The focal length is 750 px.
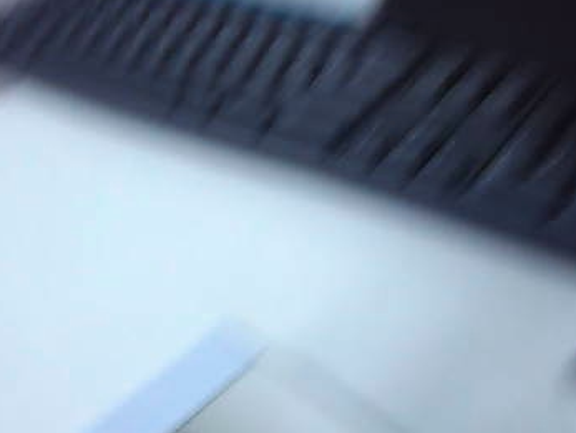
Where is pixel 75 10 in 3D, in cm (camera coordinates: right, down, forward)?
(-14.4, -14.0, 52.9)

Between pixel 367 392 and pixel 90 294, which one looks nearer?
pixel 367 392

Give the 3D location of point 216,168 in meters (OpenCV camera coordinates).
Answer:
(-0.038, -0.025, 0.402)

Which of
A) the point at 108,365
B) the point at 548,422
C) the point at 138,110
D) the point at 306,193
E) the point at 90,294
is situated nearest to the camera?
the point at 548,422

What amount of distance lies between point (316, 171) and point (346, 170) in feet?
0.059

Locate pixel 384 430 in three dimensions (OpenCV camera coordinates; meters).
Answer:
(0.034, 0.076, 0.265)

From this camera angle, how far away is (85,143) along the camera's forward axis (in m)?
0.437

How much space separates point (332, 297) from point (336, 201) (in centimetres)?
6.5

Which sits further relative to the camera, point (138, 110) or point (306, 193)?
point (138, 110)

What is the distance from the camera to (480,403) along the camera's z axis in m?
0.269

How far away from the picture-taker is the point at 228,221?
36.7 centimetres

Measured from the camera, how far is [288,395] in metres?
0.281

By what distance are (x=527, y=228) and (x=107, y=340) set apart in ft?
0.585

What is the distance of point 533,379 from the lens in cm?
27.3

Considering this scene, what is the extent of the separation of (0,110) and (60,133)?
57 mm

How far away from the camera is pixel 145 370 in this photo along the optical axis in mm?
301

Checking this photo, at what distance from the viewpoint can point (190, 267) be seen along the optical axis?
1.130 feet

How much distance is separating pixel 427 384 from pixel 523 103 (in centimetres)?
16.0

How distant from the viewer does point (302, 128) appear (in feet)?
1.237

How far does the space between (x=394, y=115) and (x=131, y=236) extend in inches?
5.58

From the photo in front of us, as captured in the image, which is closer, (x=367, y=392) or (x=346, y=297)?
(x=367, y=392)

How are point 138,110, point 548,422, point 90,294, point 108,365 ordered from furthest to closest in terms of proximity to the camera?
point 138,110, point 90,294, point 108,365, point 548,422

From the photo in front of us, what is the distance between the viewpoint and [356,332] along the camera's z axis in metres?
0.302
